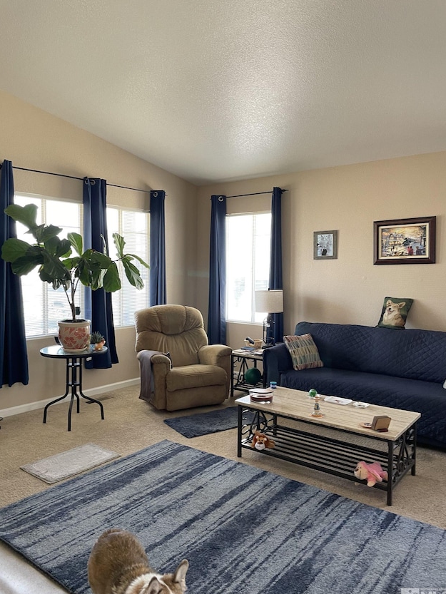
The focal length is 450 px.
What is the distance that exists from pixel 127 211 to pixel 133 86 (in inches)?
70.8

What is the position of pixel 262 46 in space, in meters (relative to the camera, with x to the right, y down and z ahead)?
(0.28, -1.76, 3.17)

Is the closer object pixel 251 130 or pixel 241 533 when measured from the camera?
pixel 241 533

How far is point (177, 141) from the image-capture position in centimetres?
494

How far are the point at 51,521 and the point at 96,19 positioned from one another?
3.25 meters

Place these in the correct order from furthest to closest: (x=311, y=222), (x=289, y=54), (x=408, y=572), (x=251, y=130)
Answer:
(x=311, y=222) → (x=251, y=130) → (x=289, y=54) → (x=408, y=572)

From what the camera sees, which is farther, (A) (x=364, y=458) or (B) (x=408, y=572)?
(A) (x=364, y=458)

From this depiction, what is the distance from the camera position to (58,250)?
13.3ft

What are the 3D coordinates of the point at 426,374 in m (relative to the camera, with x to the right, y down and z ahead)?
(1.85, 0.71, 4.10)

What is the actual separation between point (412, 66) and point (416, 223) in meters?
1.73

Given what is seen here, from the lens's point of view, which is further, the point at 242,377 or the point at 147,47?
the point at 242,377

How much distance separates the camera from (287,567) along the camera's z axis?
217 centimetres

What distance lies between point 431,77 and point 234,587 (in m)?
3.46

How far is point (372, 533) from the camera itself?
246cm

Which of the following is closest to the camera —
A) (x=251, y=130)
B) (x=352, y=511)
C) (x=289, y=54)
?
(x=352, y=511)

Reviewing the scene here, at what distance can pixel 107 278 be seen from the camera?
4363mm

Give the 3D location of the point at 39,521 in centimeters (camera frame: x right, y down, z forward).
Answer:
(-104, 127, 255)

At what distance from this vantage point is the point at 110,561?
1671 mm

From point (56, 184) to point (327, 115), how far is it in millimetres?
2825

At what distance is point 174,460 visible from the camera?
338 centimetres

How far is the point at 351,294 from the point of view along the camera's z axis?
4.97 meters

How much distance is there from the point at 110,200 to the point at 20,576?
13.1 ft

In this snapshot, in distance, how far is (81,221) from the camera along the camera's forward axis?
5018mm
